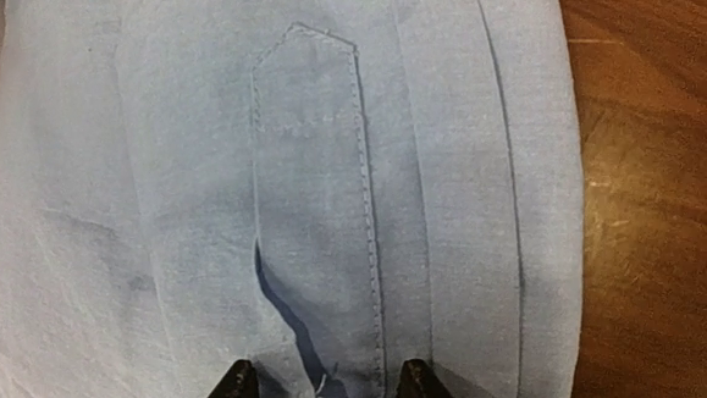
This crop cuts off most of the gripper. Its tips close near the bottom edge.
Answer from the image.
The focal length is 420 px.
the grey garment near (x=285, y=145) alignment move from the gripper's centerline	Left: 12 mm; up: 44 mm
the grey garment near (x=285, y=145) range from camera	116 mm
